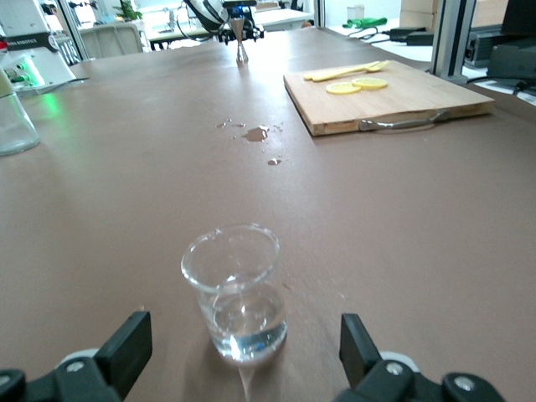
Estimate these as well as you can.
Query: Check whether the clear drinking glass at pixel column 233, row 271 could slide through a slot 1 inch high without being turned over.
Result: Nope.
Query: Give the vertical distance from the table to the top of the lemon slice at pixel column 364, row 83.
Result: 0.9 inches.
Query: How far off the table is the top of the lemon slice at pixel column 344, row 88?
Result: 0.8 inches.
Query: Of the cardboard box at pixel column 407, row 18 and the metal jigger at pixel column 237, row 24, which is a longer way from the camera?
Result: The cardboard box.
